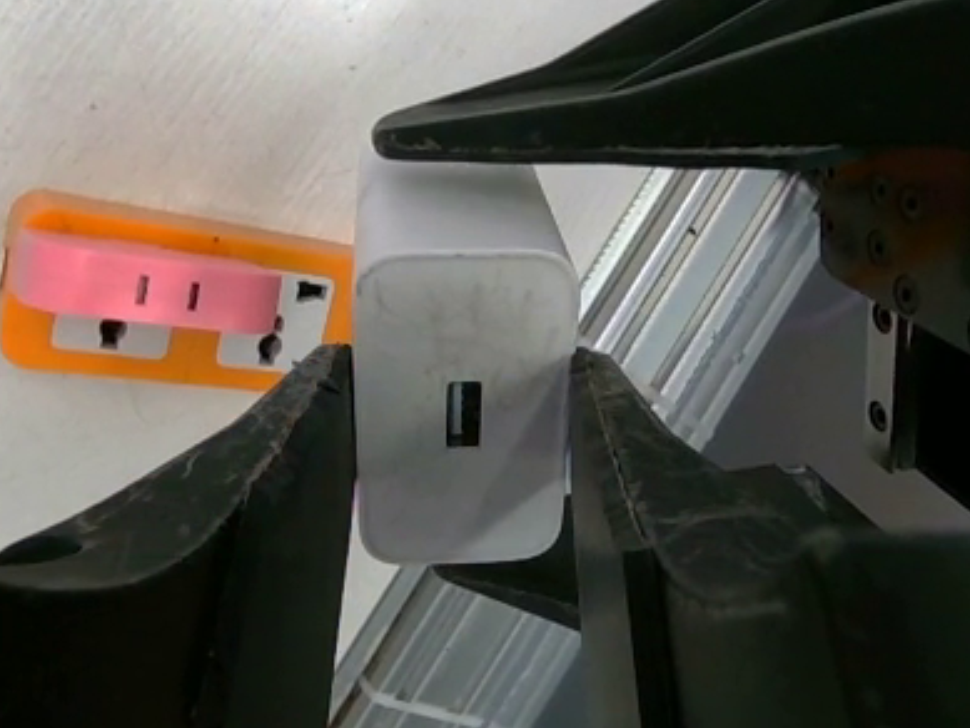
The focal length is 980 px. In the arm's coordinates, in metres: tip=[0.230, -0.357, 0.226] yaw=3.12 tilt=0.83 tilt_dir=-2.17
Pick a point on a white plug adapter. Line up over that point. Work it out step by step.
White plug adapter: at (467, 292)
Going straight down, the gripper lands at: (467, 373)
Offset right in the picture ~ -0.005 m
Offset up in the picture ~ 0.016 m
Picture right, in the arm's axes = (cos(yaw), sin(yaw)) = (cos(3.12), sin(3.12)) = (-1.000, 0.022)
Picture up, in the arm's axes = (-sin(yaw), cos(yaw)) = (-0.022, -1.000)
Move = offset right * picture right + offset up * picture up = -0.005 * (-1.000, 0.022) + 0.016 * (-0.022, -1.000) = (0.005, -0.016) m
Target = tip + move = (0.230, -0.357) + (0.005, -0.016) = (0.235, -0.373) m
Length of the move = sqrt(0.005**2 + (-0.016)**2) = 0.017 m
Lined up to begin with (within 0.02 m)? 0.017 < 0.02, so yes
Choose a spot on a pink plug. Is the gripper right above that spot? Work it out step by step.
Pink plug: at (68, 277)
Going straight down, the gripper lands at: (467, 373)
Offset right in the picture ~ -0.042 m
Offset up in the picture ~ -0.005 m, ignoring height (the point only appears above the landing spot because of the viewpoint)
Picture right, in the arm's axes = (cos(yaw), sin(yaw)) = (cos(3.12), sin(3.12)) = (-1.000, 0.022)
Picture up, in the arm's axes = (-sin(yaw), cos(yaw)) = (-0.022, -1.000)
Move = offset right * picture right + offset up * picture up = -0.042 * (-1.000, 0.022) + (-0.005) * (-0.022, -1.000) = (0.042, 0.004) m
Target = tip + move = (0.230, -0.357) + (0.042, 0.004) = (0.272, -0.353) m
Length of the move = sqrt(0.042**2 + 0.004**2) = 0.042 m
Lined up (within 0.02 m)? 0.042 >= 0.02, so no
